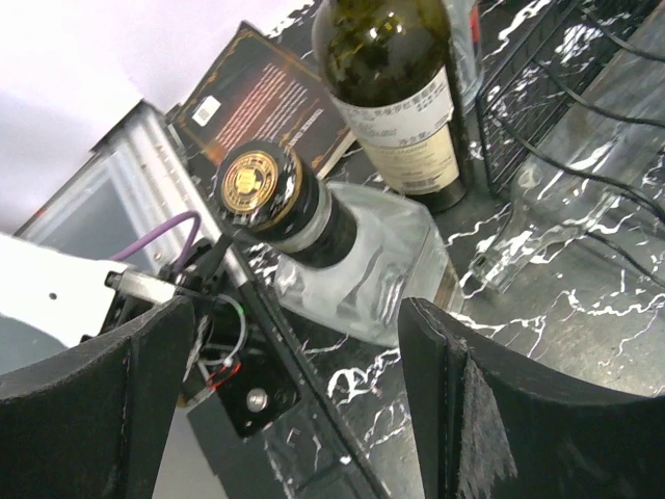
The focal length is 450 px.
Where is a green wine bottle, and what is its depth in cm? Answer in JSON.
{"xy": [381, 38], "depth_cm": 21.2}
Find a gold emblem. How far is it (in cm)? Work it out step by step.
Location: (253, 174)
Edges: (234, 212), (264, 152)
Apparent size = √((264 − 234)² + (212 − 152)²) = 67 px
Actual size ≈ 1.9 cm
Depth = focal length × actual size ÷ apparent size = 450 × 1.9 ÷ 67 = 12.8 cm
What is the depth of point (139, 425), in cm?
10.4
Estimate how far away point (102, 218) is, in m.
0.558
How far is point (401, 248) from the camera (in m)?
0.193
